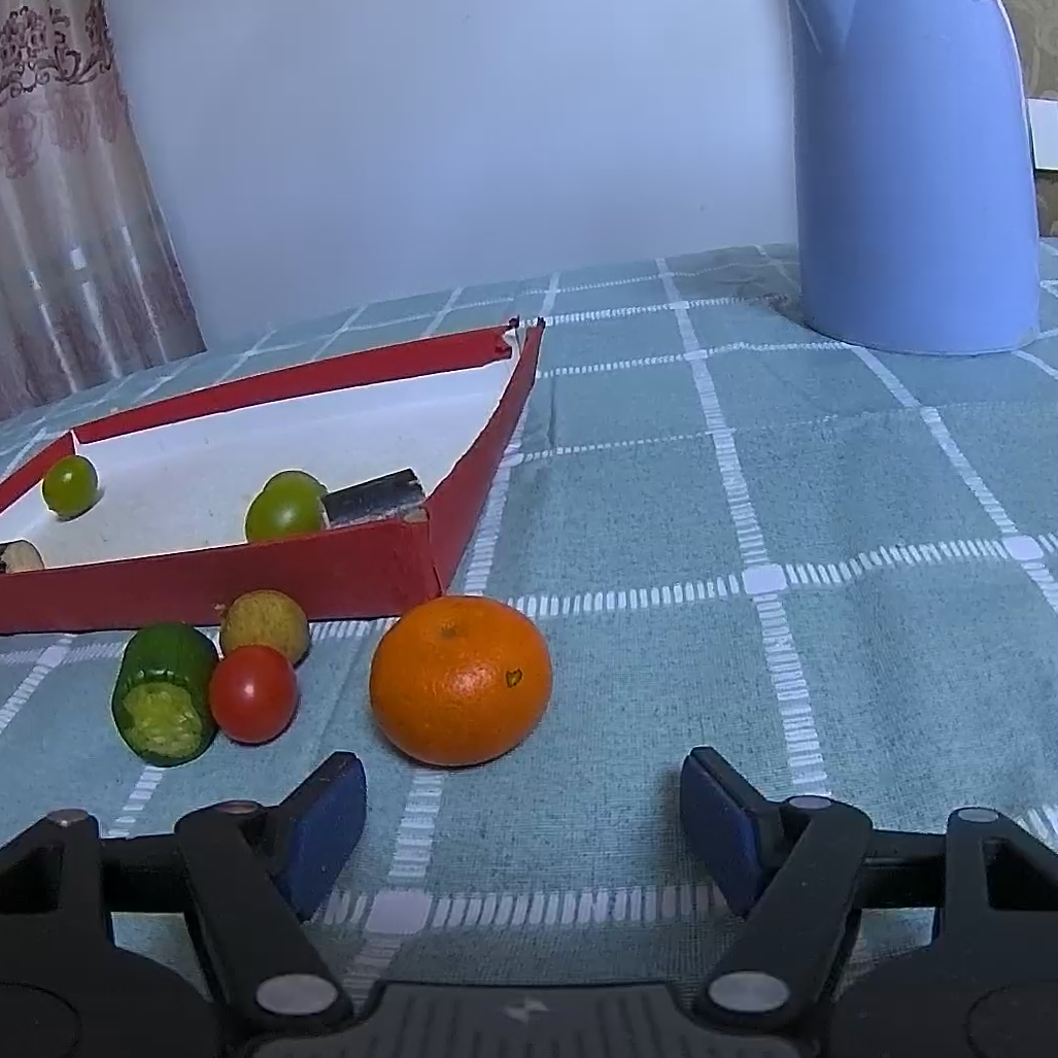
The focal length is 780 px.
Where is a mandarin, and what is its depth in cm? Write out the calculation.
Position in the image: (461, 676)
Edges: (369, 681), (551, 681)
Size in pixels = 551 - 369 = 182 px
Real size ~ 4.3 cm
Depth = focal length * real size / size in pixels = 780 * 4.3 / 182 = 18.4 cm
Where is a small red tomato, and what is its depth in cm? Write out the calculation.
Position in the image: (254, 685)
Edges: (253, 646), (253, 744)
Size in pixels = 744 - 646 = 98 px
Real size ~ 2.7 cm
Depth = focal length * real size / size in pixels = 780 * 2.7 / 98 = 21.5 cm
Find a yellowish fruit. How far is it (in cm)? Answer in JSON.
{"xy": [266, 615], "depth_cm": 21.6}
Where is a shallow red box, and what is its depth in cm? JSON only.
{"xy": [398, 559], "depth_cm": 22.5}
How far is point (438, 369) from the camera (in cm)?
38.2
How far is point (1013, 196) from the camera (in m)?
0.297
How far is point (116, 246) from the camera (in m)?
1.206
